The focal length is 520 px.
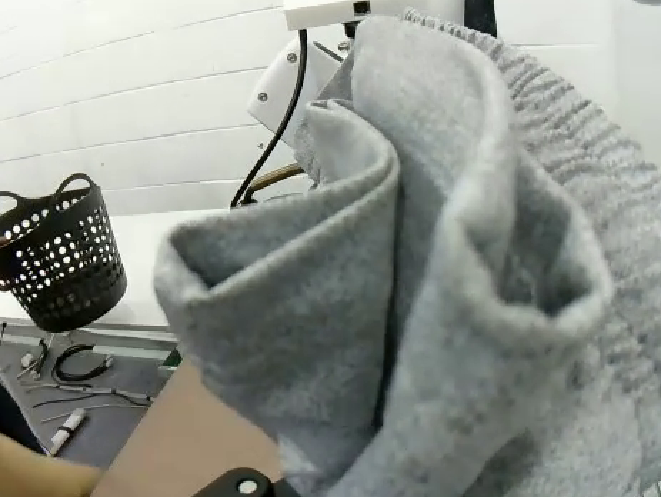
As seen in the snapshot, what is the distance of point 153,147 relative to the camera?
1782 mm

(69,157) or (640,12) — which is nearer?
(640,12)

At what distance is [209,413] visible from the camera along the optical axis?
25.72 inches

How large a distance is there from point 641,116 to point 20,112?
2.282 metres

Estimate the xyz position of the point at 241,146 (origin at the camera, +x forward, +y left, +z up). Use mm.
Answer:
(1725, 301, 351)

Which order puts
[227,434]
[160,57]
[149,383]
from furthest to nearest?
[149,383], [160,57], [227,434]

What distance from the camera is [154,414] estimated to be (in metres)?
0.657

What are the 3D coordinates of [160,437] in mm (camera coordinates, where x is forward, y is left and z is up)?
(615, 218, -248)

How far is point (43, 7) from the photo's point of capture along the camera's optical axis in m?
1.578

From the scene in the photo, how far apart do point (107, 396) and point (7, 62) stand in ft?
4.752

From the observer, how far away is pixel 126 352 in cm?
216.5

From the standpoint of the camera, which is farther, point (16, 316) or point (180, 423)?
point (16, 316)

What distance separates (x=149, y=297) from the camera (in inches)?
38.49

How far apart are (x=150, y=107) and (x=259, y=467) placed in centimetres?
148.6

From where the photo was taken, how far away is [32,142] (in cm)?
185.2

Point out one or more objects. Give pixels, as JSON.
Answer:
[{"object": "training pants", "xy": [463, 329]}, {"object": "black mesh basket", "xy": [60, 256]}]

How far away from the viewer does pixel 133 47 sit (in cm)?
162.0

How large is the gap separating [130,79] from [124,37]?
0.503ft
